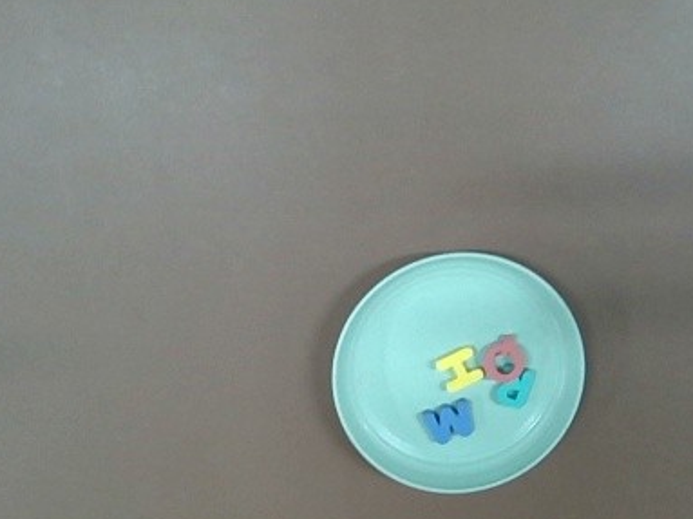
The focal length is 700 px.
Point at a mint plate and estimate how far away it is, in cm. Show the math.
Location: (397, 349)
Opposite edges: (332, 372), (585, 372)
Size in the image = 585 − 332 = 253 px
Real size ≈ 20.1 cm
Depth = focal length × real size ÷ size in the image = 700 × 20.1 ÷ 253 = 55.6 cm
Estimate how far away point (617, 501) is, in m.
0.621
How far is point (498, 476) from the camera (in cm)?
57.9
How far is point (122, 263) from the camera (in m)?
0.532
